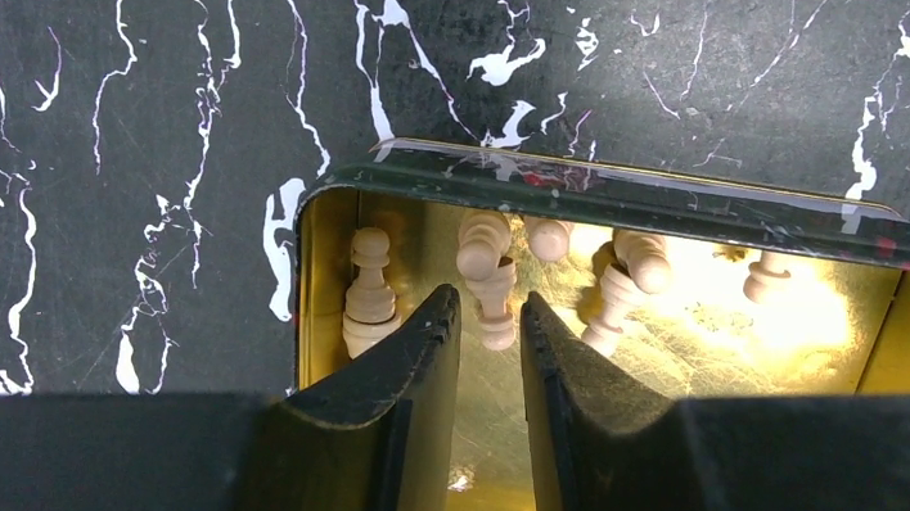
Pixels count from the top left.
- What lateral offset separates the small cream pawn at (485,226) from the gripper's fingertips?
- left by 1mm
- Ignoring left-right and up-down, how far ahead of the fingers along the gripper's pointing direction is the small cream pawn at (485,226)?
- 24mm
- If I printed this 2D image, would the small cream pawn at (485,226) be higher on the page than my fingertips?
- yes
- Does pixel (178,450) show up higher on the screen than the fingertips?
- no
